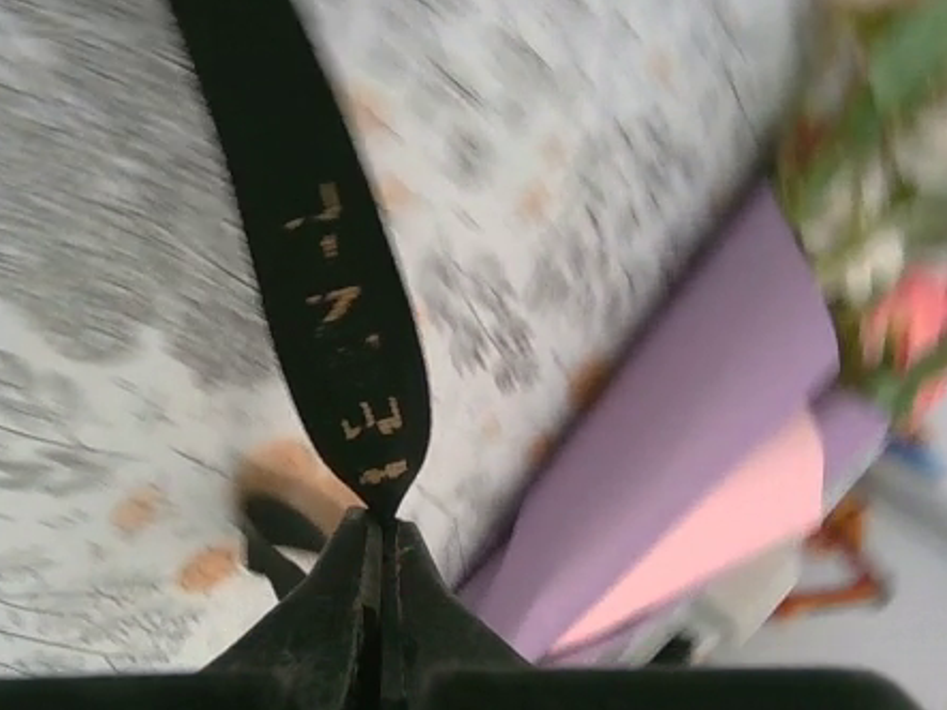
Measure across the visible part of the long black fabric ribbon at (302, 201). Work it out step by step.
Real size: about 2.4 cm
Endpoints: (242, 222), (365, 181)
Size in the image = sqrt((365 - 242)^2 + (222 - 181)^2) = 130 px
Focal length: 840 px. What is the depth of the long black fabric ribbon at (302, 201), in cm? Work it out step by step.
Distance = focal length * real size / size in the image = 840 * 2.4 / 130 = 15.5 cm
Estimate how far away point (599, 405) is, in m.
0.391
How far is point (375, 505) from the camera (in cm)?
14.3
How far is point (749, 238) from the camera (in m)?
0.370
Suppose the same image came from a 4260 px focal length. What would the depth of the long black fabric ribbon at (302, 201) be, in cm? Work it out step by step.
Distance = focal length * real size / size in the image = 4260 * 2.4 / 130 = 78.6 cm
